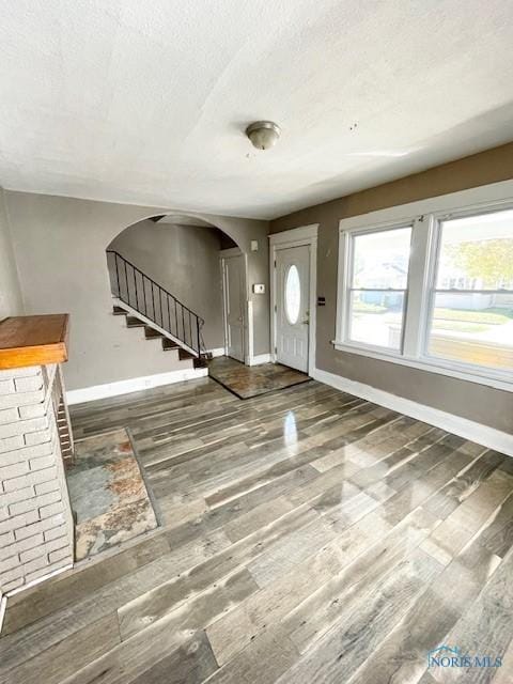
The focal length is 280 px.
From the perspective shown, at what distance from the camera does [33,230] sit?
10.6 feet

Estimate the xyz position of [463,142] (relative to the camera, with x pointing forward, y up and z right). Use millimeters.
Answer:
(2178, 1543, 1601)

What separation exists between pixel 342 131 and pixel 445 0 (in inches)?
37.1

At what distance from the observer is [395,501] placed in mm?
2004

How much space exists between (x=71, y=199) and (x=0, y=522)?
3.41m

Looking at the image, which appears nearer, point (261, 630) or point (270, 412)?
point (261, 630)

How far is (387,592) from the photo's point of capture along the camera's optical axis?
4.67 feet

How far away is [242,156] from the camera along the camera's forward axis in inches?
91.0

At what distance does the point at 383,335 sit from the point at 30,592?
3646 millimetres

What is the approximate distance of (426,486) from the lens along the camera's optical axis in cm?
214

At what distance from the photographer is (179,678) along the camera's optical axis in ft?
3.68

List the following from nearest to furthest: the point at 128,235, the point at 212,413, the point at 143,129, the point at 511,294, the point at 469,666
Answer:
1. the point at 469,666
2. the point at 143,129
3. the point at 511,294
4. the point at 212,413
5. the point at 128,235

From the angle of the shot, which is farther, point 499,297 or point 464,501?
point 499,297

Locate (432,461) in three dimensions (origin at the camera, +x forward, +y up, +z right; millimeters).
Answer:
(2436, -1032, 1522)

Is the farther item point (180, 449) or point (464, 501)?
point (180, 449)

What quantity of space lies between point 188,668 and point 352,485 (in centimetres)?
145

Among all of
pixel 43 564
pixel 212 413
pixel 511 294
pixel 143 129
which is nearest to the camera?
pixel 43 564

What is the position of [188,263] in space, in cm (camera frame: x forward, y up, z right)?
(551, 154, -133)

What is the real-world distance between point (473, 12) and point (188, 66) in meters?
1.20

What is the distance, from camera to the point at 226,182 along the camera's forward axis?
293 cm

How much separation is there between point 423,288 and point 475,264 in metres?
0.45

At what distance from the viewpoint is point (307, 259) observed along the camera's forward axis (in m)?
4.27

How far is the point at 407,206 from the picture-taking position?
9.52 ft
